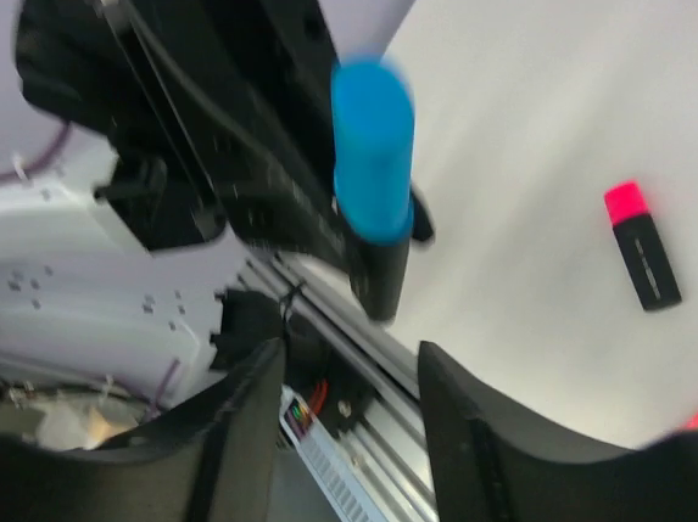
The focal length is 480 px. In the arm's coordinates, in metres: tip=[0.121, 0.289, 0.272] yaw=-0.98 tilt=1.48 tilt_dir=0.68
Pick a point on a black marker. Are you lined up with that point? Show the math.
Black marker: pixel (646, 264)
Where the gripper would land if it went straight down: (636, 474)
Error right in the image ~ 0.052 m
Error up in the image ~ 0.131 m
Image right, in the arm's axes = (cos(yaw), sin(yaw)) = (cos(-0.98), sin(-0.98)) = (0.557, -0.830)
Image up, in the arm's axes = (-sin(yaw), cos(yaw)) = (0.830, 0.557)
Move = error right * image right + error up * image up = 0.052 * (0.557, -0.830) + 0.131 * (0.830, 0.557) = (0.138, 0.030) m
New position = tip + move = (0.121, 0.289) + (0.138, 0.030) = (0.259, 0.319) m
Distance to move = sqrt(0.138**2 + 0.030**2) = 0.141 m
Lined up (within 0.02 m)? 0.141 >= 0.02, so no
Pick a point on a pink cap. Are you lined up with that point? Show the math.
Pink cap: pixel (625, 203)
Where the gripper would land if it went straight down: (636, 474)
Error right in the image ~ 0.055 m (as if seen from straight overhead; perspective puts the point's pixel left of the landing spot)
Error up in the image ~ 0.185 m
Image right, in the arm's axes = (cos(yaw), sin(yaw)) = (cos(-0.98), sin(-0.98)) = (0.557, -0.830)
Image up, in the arm's axes = (-sin(yaw), cos(yaw)) = (0.830, 0.557)
Move = error right * image right + error up * image up = 0.055 * (0.557, -0.830) + 0.185 * (0.830, 0.557) = (0.184, 0.057) m
New position = tip + move = (0.121, 0.289) + (0.184, 0.057) = (0.305, 0.346) m
Distance to move = sqrt(0.184**2 + 0.057**2) = 0.193 m
Lined up (within 0.02 m)? 0.193 >= 0.02, so no
